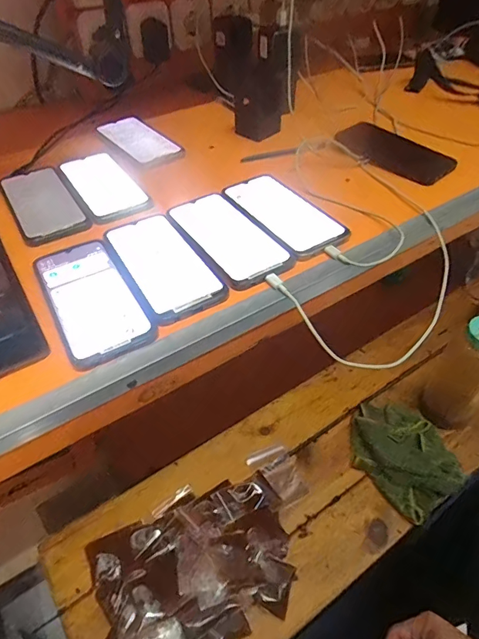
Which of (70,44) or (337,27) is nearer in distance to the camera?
(70,44)

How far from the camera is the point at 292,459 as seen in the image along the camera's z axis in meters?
0.704

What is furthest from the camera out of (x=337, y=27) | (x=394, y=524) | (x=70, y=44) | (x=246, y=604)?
(x=337, y=27)

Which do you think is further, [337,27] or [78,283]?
[337,27]

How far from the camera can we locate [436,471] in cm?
65.3

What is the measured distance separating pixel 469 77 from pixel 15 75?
2.816 feet

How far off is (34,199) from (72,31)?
0.383m

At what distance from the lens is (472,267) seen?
1189 millimetres

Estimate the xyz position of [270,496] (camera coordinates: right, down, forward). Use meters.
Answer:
(0.048, 0.275, 0.662)

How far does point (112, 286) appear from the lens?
0.425 metres

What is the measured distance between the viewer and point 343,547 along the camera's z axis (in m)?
0.616

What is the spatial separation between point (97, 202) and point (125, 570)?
0.495 metres

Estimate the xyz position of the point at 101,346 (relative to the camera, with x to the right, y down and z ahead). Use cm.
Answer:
(-12.1, 2.4, 37.1)

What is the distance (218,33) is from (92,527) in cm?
82.9

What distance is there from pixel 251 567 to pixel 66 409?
1.273 ft

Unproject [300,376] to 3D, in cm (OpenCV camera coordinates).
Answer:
(12.1, 11.2, 83.7)

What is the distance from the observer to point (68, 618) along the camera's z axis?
0.569 meters

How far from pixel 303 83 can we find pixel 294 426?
594 millimetres

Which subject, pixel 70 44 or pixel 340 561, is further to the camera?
pixel 70 44

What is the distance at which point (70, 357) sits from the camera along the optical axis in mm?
366

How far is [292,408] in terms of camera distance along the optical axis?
77.4cm

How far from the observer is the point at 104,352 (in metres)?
0.368

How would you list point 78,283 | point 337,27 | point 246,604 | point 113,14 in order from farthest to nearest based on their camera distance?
point 337,27 → point 246,604 → point 113,14 → point 78,283
